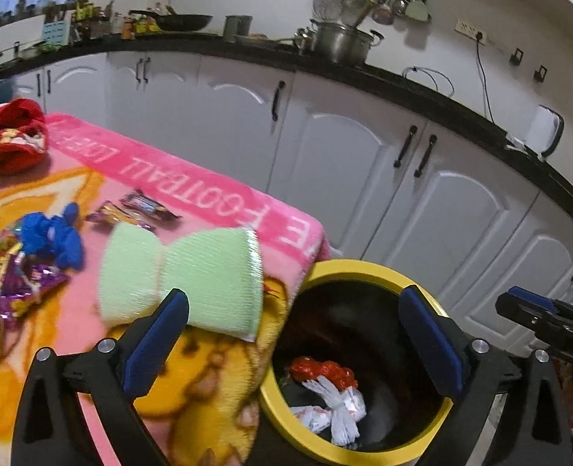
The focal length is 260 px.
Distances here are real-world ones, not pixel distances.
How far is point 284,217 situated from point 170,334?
0.782ft

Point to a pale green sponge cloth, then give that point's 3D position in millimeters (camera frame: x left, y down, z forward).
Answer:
(181, 278), at (72, 32, 167)

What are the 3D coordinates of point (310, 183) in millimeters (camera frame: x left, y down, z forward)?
(-75, -157, 806)

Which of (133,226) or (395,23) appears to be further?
(395,23)

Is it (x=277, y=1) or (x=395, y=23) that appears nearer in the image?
(x=395, y=23)

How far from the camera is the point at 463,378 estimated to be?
0.186ft

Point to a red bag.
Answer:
(1, 139)

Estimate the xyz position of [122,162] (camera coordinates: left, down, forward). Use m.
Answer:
(0.255, -0.105, 0.331)

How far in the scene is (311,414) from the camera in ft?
1.126

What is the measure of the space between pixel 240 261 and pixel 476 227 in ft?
2.341

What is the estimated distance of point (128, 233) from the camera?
179mm

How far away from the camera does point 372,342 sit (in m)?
0.399

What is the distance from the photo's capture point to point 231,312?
169 millimetres

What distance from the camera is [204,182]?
0.337 m

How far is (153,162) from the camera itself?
1.147 ft

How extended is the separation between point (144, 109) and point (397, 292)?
1272mm

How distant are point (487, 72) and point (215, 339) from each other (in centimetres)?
130.4

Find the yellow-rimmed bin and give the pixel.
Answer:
[379, 456]

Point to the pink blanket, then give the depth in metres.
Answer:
(215, 202), 0.309 metres

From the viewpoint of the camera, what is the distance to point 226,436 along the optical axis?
13.6cm

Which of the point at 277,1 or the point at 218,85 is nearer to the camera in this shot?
the point at 218,85
